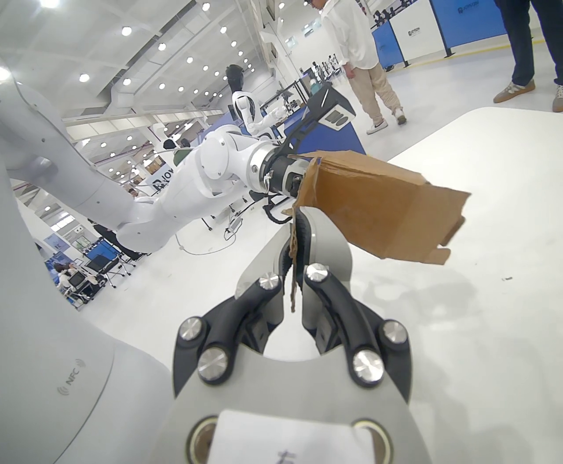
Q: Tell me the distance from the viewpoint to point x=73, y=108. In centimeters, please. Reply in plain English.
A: Along the camera's viewing axis, point x=73, y=108 is 445.6cm out.
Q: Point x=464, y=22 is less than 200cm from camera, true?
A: No
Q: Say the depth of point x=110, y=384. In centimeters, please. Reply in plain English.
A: Relative to the camera, point x=110, y=384 sits at a depth of 22.1cm.
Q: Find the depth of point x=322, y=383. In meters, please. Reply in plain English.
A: Point x=322, y=383 is at a depth of 0.053m.
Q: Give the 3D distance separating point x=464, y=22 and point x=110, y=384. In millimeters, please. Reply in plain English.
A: The segment joining point x=464, y=22 and point x=110, y=384 has a length of 5269mm.
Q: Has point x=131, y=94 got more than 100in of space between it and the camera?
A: Yes
